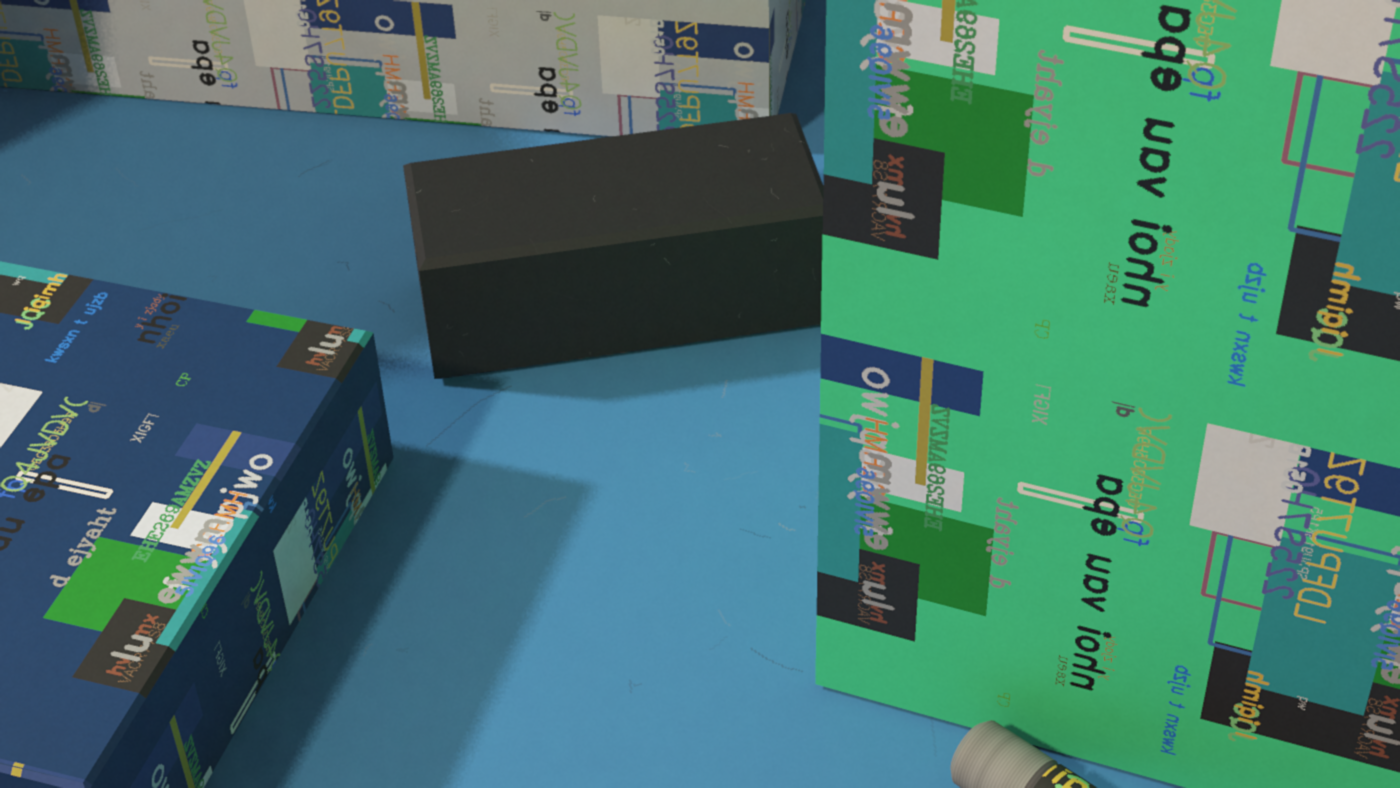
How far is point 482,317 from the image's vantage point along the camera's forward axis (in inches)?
13.93

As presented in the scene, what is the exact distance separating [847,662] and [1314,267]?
0.10m

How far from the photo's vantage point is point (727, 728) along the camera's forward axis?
0.31 metres

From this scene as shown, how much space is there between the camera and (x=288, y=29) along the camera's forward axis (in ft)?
1.33

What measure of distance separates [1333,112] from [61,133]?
0.26 metres

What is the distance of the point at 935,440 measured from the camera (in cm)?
27.4

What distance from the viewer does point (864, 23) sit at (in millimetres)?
238

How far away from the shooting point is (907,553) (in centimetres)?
28.9

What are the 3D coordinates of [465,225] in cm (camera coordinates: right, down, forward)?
(-3.6, -2.6, 35.1)

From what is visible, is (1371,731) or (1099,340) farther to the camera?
(1371,731)

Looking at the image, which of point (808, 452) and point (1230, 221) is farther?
point (808, 452)

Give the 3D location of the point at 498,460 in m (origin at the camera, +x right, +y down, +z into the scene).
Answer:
(-0.031, 0.010, 0.348)

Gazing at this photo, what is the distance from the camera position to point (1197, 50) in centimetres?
22.5

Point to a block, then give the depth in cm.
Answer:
(617,244), 34.9 cm

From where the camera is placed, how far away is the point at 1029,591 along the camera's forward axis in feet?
0.94

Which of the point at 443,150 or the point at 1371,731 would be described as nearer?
the point at 1371,731

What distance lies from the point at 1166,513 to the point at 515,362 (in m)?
0.13

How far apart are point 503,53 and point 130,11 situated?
0.07 m
